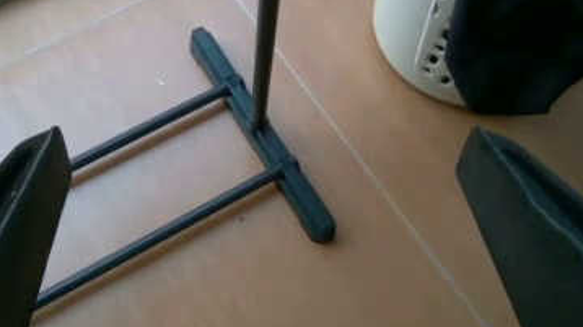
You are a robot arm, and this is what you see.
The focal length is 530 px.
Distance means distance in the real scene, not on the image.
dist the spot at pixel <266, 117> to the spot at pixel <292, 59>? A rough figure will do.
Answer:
Around 6 inches.
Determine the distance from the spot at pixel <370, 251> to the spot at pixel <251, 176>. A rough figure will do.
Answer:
Around 8 inches.
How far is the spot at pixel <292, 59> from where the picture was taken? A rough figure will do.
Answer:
Around 35 inches.
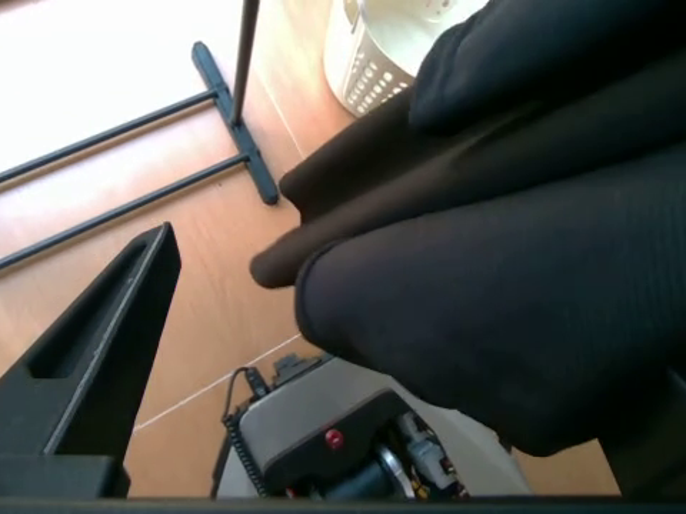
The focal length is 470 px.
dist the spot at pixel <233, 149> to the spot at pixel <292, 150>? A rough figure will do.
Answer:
Around 5 inches.
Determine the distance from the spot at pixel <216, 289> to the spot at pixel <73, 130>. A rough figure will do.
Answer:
Around 18 inches.
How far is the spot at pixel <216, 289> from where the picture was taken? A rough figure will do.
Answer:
Around 42 inches.
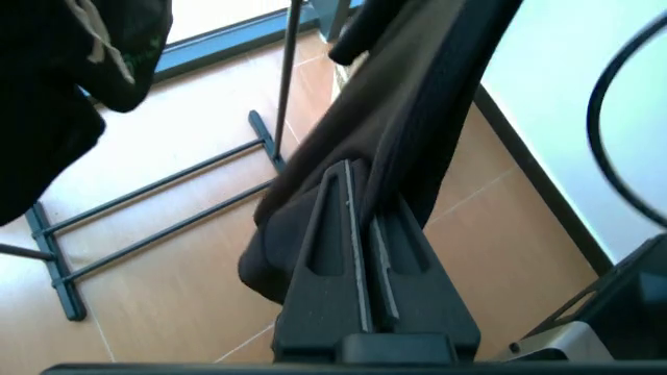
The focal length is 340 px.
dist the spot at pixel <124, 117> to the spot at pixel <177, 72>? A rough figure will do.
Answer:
Around 10 inches.
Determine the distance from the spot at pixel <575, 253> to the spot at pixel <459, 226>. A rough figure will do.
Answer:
Around 22 inches.
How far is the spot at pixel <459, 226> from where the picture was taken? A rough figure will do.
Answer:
Around 54 inches.
